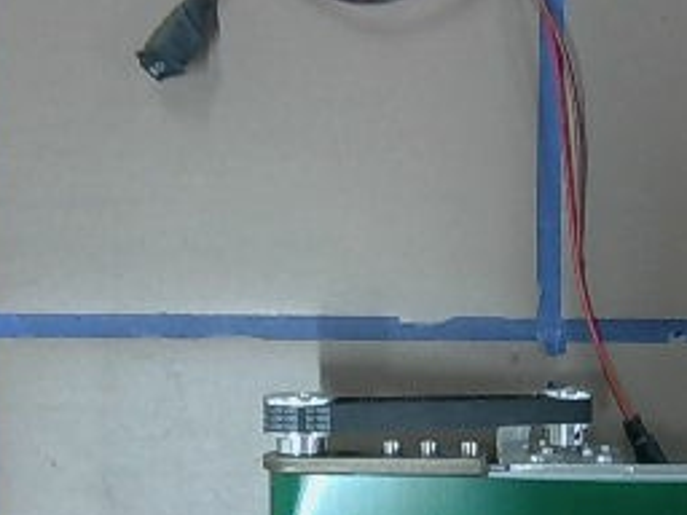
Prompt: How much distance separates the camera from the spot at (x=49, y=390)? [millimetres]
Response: Around 534 millimetres.

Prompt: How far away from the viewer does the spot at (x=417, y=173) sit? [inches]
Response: Looks like 20.4 inches.

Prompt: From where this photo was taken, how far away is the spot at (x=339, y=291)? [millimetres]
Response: Roughly 521 millimetres.

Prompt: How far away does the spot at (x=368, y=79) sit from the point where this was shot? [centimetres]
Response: The camera is 52.0 centimetres from the spot at (x=368, y=79).

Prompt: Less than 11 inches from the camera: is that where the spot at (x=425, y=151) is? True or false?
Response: false

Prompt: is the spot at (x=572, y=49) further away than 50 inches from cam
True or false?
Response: false

